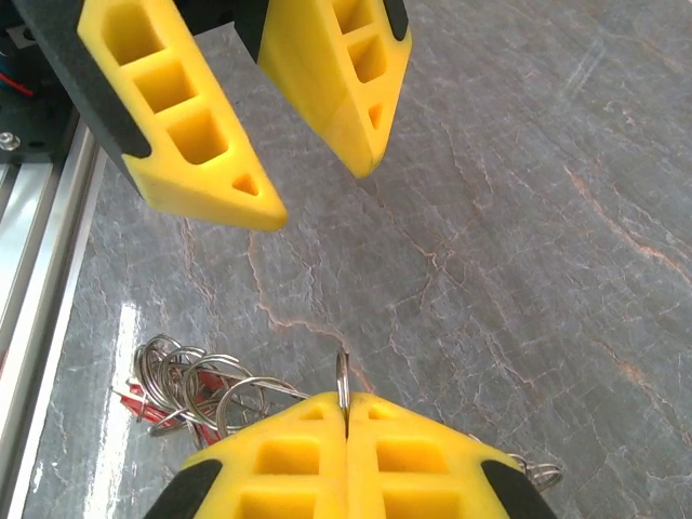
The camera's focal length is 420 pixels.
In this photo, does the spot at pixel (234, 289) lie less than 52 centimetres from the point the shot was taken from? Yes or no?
Yes.
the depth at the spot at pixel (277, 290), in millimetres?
283 millimetres.
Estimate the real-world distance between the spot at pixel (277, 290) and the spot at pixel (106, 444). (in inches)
5.0 inches.
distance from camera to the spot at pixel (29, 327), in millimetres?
254 millimetres.
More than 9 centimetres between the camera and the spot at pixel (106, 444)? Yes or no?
Yes.
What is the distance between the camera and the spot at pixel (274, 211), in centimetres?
10.5 centimetres.
